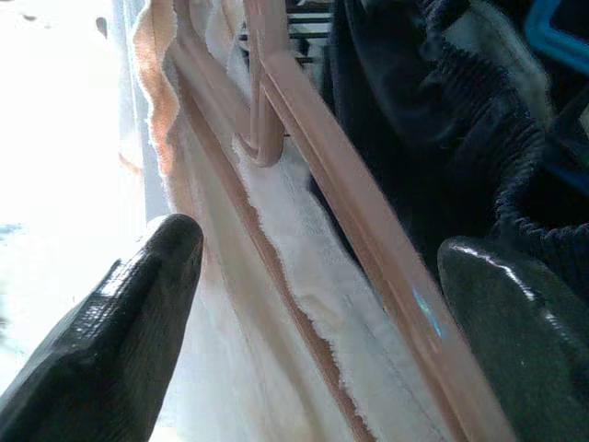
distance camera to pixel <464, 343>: 9 cm
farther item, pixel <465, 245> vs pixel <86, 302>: pixel <465, 245>
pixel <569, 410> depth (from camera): 6 cm
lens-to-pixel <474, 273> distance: 8 cm
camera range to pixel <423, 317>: 9 cm
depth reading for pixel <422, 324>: 9 cm
